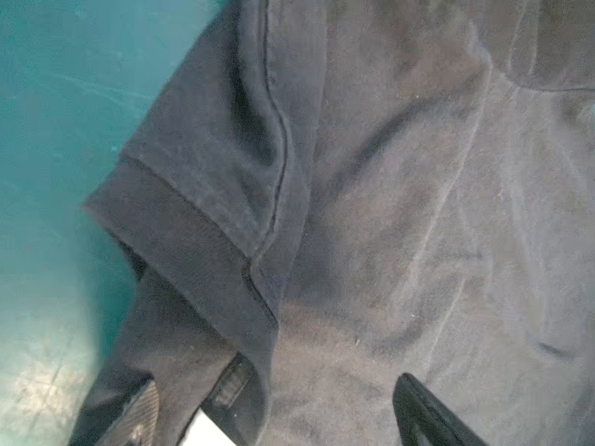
distance camera pixel (539, 321)
In inches, please. Roughly is fine. Return JSON.
Answer:
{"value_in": 9}
Say how far pixel (279, 389) is from pixel (551, 92). In inches, please. Roughly is fine. Return JSON.
Answer:
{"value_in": 9}
Estimate the camera's range to pixel (111, 400). In inches, please. Roughly is fine. Return JSON.
Answer:
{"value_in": 3}
Estimate the camera's range to pixel (525, 196). In inches, please. Roughly is fine. Return JSON.
Answer:
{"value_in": 7}
